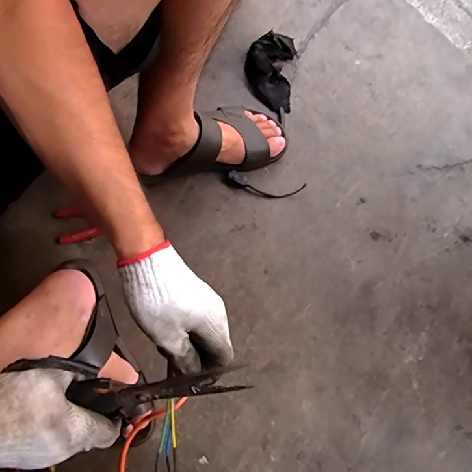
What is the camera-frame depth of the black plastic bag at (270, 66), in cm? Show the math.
Opposite edges: (288, 36), (278, 118)
True span across the line of sight ~ 13.6 cm
Span in the image = sqrt((288 - 278)**2 + (118 - 36)**2) = 83 px
Focal length ~ 410 px
Depth = focal length * true span / span in the image = 410 * 13.6 / 83 = 67.2 cm
